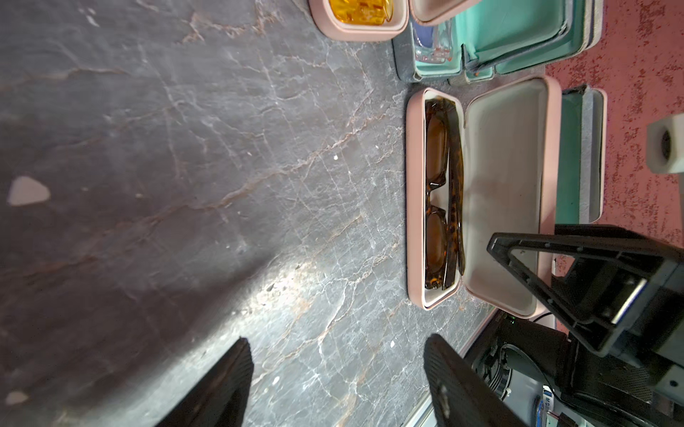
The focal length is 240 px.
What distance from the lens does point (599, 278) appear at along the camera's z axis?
14.3cm

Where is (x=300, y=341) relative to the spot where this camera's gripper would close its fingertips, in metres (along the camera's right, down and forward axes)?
(-0.024, 0.022, 0.048)

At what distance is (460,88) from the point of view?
240 mm

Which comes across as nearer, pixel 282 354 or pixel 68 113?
pixel 68 113

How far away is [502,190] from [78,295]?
252 millimetres

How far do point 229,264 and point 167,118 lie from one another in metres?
0.07

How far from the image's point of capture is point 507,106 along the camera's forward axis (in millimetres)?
182

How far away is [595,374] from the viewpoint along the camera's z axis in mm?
232

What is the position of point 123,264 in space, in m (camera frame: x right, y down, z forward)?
(-0.084, 0.019, 0.093)

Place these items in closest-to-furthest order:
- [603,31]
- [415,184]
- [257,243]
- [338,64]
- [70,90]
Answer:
[70,90] < [257,243] < [338,64] < [415,184] < [603,31]

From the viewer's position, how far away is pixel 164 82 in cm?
9.7

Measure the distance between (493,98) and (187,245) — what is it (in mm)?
229

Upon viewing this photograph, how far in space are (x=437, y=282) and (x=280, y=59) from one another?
197 millimetres

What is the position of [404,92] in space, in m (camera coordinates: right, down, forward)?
(0.051, -0.088, 0.189)

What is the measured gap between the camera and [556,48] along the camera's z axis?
0.21 metres

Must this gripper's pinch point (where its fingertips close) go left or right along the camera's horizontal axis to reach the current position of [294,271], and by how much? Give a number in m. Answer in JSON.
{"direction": "left", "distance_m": 0.026}

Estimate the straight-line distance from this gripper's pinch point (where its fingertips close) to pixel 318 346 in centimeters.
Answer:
6.6

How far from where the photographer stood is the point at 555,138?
6.41 inches

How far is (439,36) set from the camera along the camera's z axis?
0.18 m

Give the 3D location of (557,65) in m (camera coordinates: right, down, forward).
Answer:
(0.406, -0.255, 0.445)

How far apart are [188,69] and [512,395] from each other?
56.3cm

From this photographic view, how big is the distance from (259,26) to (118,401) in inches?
6.49

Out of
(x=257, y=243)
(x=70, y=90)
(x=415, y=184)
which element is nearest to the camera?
(x=70, y=90)

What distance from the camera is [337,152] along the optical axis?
15.3 centimetres

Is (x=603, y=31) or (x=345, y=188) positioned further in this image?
(x=603, y=31)

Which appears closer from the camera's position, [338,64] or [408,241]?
[338,64]

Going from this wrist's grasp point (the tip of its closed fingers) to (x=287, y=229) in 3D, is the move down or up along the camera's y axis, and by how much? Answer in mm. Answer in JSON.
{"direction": "up", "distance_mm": 41}
